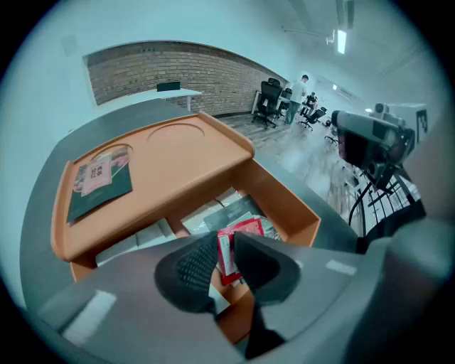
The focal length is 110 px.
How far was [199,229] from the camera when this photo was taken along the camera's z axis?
12.3 cm

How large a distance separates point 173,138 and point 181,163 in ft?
0.176

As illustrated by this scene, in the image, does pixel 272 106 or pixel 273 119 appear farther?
pixel 273 119

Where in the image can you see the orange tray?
[192, 153]

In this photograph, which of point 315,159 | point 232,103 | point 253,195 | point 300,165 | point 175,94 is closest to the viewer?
point 253,195

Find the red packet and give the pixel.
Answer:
(250, 227)

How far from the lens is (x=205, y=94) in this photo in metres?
1.641

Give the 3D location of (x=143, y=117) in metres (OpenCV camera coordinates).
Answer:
(-0.330, -0.259, 0.337)

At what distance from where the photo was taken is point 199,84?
1.429m

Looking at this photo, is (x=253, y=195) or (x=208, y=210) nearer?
(x=208, y=210)

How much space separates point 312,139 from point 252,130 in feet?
7.056

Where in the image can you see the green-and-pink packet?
[100, 181]

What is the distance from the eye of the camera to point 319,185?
1353 millimetres

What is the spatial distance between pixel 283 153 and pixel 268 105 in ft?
3.697

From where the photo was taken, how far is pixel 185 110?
0.412m

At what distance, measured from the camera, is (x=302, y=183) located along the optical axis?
0.756 ft

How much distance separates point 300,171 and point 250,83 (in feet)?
7.807

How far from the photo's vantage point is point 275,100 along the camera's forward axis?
5.878ft

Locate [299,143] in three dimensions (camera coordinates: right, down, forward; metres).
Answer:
(1.703, -0.864, 2.129)

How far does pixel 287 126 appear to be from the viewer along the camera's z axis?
107.90 inches
